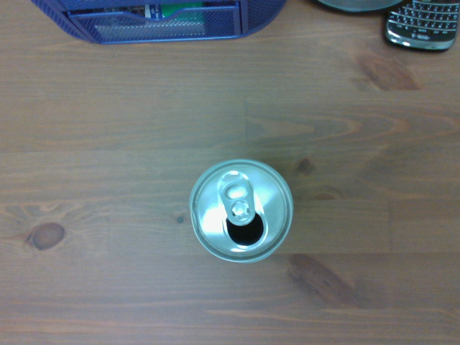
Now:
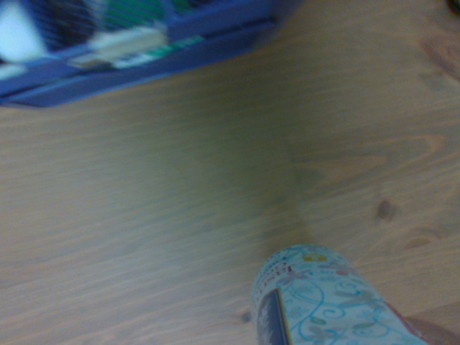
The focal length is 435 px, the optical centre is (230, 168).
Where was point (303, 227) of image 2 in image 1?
hidden
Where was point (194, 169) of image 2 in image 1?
[178, 104]
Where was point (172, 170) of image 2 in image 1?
[164, 101]
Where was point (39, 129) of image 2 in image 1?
[88, 54]
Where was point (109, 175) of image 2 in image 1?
[123, 93]
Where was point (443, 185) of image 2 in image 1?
[354, 159]
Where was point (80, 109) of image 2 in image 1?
[116, 47]
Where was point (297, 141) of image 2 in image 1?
[252, 102]
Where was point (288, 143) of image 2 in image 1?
[245, 101]
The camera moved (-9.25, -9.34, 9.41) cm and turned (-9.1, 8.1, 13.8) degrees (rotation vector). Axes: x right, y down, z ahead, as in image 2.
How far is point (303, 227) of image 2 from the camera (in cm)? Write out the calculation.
Match in image 1: hidden, so can't triangulate
Depth ≈ 26.6 cm
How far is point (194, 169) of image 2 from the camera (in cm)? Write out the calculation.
Match in image 1: (178, 104)
Lens distortion: small
With the camera's turn undone = (178, 104) rotated by (9.1, -8.1, -13.8) degrees = (88, 52)
Parallax in y = 52 - 169 = -117 px
Pixels from centre = 52 - 168 = -116 px
Depth = (focal length * move down - pixels from centre * move ahead) / parallax = (435 * (-9.34) - (-116) * 9.41) / (-117) = (-4062.9 - (-1091.56)) / (-117) = -2971.34 / (-117) = 25.4 cm
